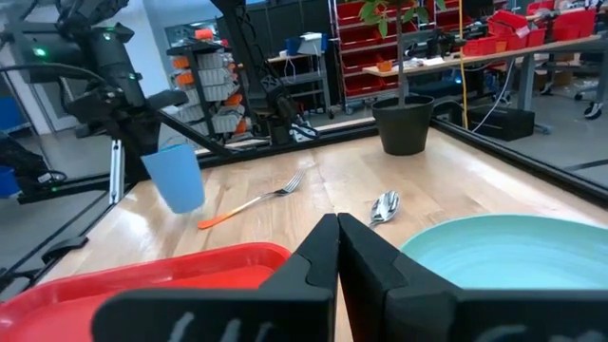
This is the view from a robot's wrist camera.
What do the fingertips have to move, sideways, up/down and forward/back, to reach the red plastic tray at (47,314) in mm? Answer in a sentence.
Move 301 millimeters to the left, 213 millimeters down and 170 millimeters forward.
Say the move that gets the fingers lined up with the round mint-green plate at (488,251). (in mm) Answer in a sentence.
Move 170 millimeters to the right and 122 millimeters down to align with the round mint-green plate at (488,251).
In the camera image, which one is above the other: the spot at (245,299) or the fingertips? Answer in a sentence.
The fingertips appear above the spot at (245,299) in the camera image.
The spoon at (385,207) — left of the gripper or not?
No.
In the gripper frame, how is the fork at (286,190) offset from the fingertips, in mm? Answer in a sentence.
The TCP reaches the fork at (286,190) after a tool-frame translation of 44 millimeters to the left, 159 millimeters down and 395 millimeters forward.
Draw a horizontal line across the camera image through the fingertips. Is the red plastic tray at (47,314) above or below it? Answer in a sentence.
In the camera image, the red plastic tray at (47,314) is below the fingertips.
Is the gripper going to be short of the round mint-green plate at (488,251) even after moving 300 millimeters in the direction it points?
No.
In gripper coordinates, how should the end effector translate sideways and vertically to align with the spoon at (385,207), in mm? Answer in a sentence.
The alignment correction needed for the spoon at (385,207) in the end effector's frame is 93 millimeters to the right and 126 millimeters down.
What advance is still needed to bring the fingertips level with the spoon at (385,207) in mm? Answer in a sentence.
The spoon at (385,207) is 266 millimeters ahead.
